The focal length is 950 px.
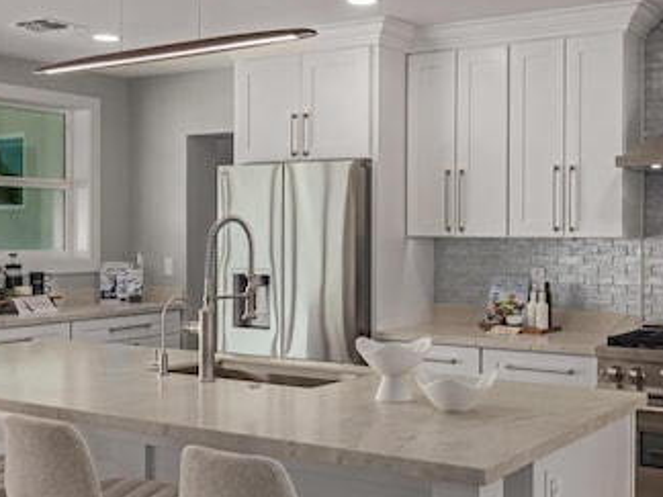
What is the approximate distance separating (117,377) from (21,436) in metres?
0.80

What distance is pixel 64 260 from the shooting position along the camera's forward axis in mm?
6404

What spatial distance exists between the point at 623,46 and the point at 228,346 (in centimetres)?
263

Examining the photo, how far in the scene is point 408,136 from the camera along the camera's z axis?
16.8 ft

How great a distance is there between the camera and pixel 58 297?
19.9 ft

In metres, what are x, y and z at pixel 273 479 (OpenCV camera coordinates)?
(-0.12, 0.48, 1.99)

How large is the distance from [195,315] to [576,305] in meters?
2.82

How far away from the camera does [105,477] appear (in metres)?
3.04

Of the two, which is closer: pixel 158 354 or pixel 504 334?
pixel 158 354

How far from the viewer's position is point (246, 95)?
5.42 meters

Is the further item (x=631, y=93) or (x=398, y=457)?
(x=631, y=93)

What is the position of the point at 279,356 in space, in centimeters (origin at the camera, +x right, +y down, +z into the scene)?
(-27, 57, 506)

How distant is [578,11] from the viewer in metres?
4.45

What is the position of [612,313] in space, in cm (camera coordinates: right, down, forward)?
(144, 33, 475)

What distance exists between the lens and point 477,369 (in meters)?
4.55

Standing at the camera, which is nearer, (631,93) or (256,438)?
(256,438)

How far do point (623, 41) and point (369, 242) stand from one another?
1.60m

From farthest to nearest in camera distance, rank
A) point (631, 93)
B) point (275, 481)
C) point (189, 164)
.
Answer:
point (189, 164) > point (631, 93) > point (275, 481)

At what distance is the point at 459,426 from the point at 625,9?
8.80 ft

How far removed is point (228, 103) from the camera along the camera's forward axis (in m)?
6.26

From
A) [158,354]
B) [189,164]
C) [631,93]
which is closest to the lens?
[158,354]

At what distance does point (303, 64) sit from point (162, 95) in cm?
176

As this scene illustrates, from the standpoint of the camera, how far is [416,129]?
5.08 m
